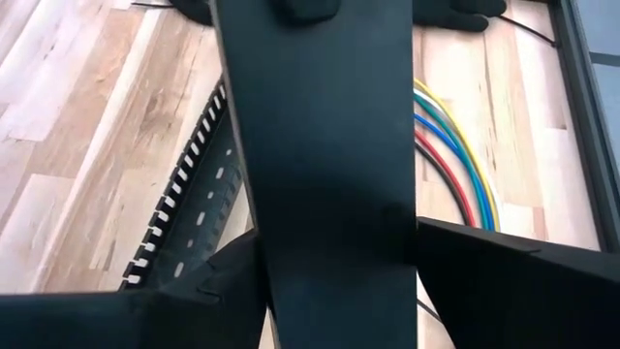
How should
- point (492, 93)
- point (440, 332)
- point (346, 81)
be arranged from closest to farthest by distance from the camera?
point (346, 81) < point (440, 332) < point (492, 93)

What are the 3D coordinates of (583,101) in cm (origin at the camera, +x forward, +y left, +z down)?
(36.6, -32.2, -8.8)

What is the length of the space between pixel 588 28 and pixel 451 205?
0.334 m

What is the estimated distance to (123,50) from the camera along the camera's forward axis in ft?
1.225

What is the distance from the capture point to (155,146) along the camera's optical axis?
0.331 metres

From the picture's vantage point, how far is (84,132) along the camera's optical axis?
332mm

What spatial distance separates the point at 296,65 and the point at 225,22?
1.7 centimetres

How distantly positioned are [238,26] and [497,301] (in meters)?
0.081

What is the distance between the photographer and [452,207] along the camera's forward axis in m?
0.325

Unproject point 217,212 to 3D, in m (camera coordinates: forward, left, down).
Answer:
(0.308, 0.092, 0.036)

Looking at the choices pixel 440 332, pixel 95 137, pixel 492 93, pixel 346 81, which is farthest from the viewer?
pixel 492 93

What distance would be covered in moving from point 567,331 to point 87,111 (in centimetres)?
42.1

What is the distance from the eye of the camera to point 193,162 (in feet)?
1.010

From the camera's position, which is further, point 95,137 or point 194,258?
point 95,137

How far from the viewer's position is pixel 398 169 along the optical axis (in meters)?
0.084

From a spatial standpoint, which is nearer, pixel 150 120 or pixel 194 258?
pixel 194 258

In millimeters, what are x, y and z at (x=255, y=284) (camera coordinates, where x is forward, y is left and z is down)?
(78, 14, 27)

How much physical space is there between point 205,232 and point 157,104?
16.0 centimetres

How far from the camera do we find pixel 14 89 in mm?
346

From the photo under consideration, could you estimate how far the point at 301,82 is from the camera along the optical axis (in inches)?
2.85

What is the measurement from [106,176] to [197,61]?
0.166 m

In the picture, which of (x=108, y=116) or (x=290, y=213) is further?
(x=108, y=116)

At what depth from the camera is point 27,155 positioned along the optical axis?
0.319 m
